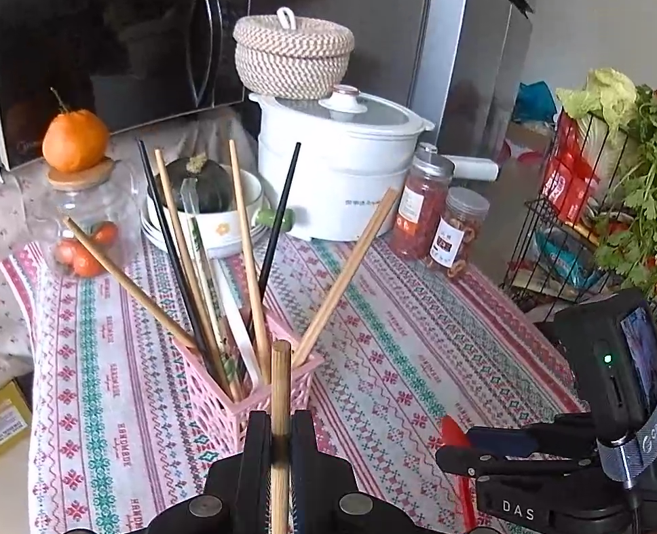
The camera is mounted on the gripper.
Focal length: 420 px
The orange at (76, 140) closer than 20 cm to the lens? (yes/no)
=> no
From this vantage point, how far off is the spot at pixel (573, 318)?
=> 15.9 cm or so.
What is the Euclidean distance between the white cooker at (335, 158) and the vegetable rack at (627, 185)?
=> ~37.1 cm
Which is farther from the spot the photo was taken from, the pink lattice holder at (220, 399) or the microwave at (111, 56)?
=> The microwave.
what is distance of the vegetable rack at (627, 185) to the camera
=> Roughly 40.6 cm from the viewpoint.
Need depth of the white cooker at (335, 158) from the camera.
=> I'd estimate 51.0 cm.
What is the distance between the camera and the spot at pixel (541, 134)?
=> Looks like 245.9 cm.
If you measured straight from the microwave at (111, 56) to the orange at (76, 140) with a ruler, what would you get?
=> Looks like 19.6 cm.
